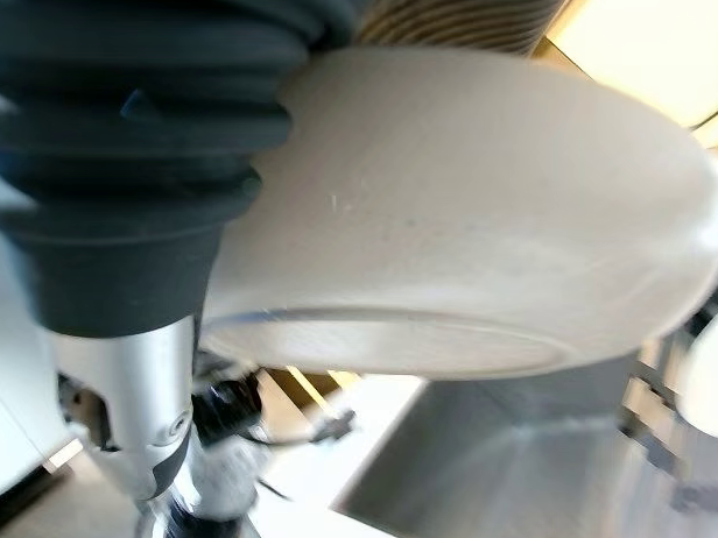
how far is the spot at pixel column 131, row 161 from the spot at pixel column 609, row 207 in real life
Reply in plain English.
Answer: Estimated: 126 mm.
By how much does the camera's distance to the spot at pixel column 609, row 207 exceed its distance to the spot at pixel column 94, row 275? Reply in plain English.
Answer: I'd say 45 mm.
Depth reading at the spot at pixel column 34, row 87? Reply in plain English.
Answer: About 53 mm.
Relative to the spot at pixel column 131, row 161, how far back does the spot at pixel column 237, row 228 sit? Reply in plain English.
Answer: Roughly 60 mm.
